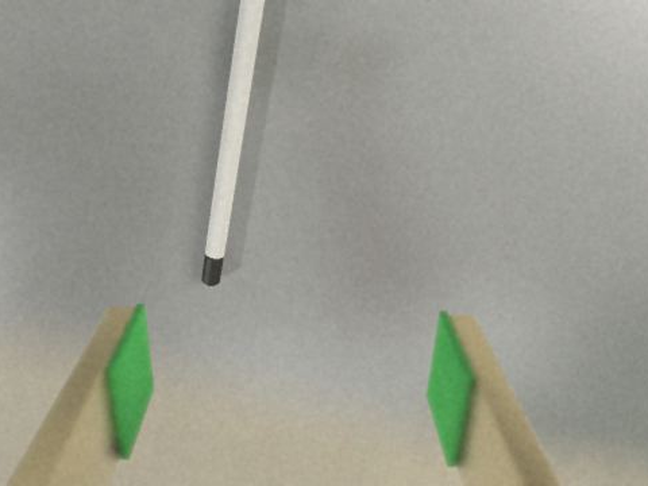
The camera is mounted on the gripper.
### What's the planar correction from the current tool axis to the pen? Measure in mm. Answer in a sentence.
Jog 23 millimeters left and 5 millimeters up.

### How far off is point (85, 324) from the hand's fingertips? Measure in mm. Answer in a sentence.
Point (85, 324) is 174 millimeters away.

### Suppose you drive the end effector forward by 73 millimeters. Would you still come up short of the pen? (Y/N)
Y

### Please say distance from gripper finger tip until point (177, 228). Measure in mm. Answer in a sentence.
Distance is 137 millimeters.

